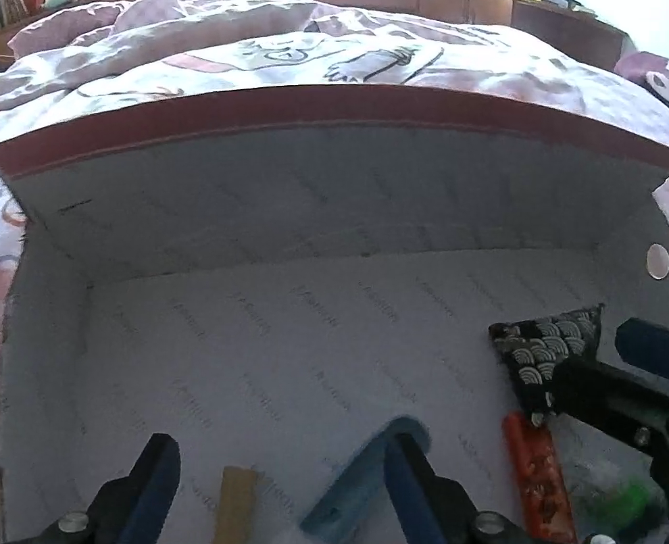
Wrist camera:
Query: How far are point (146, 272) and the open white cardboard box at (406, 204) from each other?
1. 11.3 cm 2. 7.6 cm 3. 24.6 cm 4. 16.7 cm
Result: 1
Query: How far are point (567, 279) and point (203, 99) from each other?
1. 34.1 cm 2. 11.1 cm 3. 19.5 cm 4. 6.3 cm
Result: 3
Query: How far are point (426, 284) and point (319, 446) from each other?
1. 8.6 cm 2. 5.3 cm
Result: 1
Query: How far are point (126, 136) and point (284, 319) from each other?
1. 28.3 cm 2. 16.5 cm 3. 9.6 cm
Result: 3
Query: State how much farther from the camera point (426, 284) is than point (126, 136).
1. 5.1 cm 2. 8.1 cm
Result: 2
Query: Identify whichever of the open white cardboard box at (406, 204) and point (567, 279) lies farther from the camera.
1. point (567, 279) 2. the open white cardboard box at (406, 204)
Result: 1
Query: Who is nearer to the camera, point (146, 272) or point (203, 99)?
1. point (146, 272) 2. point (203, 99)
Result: 2
